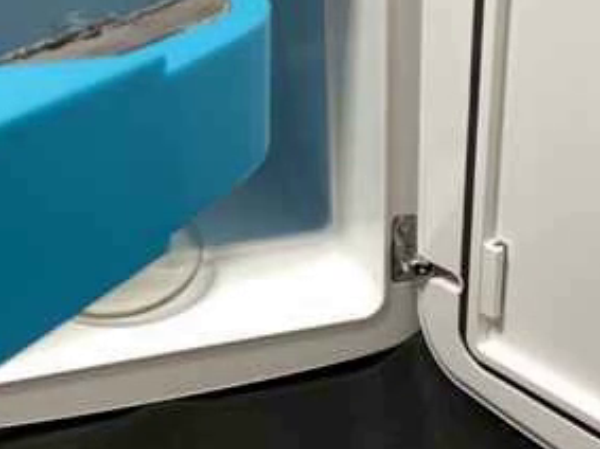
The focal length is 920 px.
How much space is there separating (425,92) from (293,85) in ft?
0.416

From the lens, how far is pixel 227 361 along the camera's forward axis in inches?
17.18

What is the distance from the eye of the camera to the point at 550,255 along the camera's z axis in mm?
363

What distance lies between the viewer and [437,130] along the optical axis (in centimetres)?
38.2

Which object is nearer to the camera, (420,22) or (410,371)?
(420,22)

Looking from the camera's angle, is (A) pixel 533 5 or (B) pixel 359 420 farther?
(B) pixel 359 420

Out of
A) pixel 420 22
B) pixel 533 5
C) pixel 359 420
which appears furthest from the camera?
pixel 359 420

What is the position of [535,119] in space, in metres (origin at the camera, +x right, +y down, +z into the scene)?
(0.089, -0.040, 0.346)

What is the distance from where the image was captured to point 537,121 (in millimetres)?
346

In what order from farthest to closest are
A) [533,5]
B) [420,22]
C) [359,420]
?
1. [359,420]
2. [420,22]
3. [533,5]

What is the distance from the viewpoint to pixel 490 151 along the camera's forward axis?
36.4 centimetres

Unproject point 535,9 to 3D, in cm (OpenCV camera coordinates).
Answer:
(8.5, -7.8, 33.0)

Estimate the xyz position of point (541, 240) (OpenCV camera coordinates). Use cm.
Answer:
(9.4, 0.6, 36.3)

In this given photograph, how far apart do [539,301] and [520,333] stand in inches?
0.82

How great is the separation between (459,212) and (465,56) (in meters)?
0.068

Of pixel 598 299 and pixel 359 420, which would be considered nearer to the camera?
pixel 598 299

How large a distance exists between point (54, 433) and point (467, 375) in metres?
0.185

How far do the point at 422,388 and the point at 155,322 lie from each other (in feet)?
0.422

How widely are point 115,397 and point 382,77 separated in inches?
7.45

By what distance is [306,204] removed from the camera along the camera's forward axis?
0.511m

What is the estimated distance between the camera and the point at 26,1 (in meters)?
0.527

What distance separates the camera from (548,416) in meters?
0.385

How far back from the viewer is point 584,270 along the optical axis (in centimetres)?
35.2
